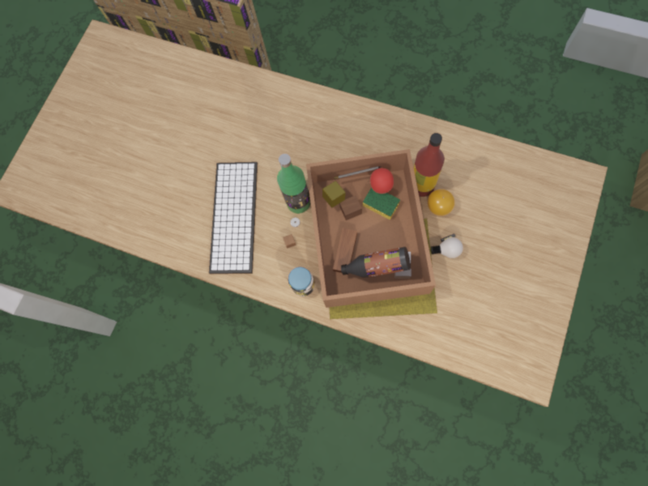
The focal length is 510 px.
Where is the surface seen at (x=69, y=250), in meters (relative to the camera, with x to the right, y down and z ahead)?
(-1.283, 0.039, 2.574)

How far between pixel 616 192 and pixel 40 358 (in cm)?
286.7

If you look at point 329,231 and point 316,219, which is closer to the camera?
point 316,219

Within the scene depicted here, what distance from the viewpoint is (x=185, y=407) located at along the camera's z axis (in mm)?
2320

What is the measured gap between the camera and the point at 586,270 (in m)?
2.366

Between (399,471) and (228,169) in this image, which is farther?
(399,471)

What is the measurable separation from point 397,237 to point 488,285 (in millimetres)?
291

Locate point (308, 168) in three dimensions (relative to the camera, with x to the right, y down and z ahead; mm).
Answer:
(-45, -215, 1466)

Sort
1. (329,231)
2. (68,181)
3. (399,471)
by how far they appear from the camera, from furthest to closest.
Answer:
1. (399,471)
2. (68,181)
3. (329,231)

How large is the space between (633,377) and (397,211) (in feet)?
4.867

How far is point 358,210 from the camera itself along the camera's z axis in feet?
4.903

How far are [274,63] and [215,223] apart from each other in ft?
5.103

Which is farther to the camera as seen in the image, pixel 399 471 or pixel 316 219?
pixel 399 471

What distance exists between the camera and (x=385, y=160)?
1490mm

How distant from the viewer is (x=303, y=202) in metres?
1.486

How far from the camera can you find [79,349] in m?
2.429

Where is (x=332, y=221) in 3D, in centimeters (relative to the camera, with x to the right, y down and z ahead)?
(2.6, -6.5, 153.9)

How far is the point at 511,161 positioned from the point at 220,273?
0.941 metres

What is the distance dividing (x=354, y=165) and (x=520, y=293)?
59.7 centimetres

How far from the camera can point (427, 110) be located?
2.654 meters

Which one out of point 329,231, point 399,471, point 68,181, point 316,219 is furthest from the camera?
point 399,471

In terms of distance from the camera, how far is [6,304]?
1.765m

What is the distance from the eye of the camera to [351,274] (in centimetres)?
148.9
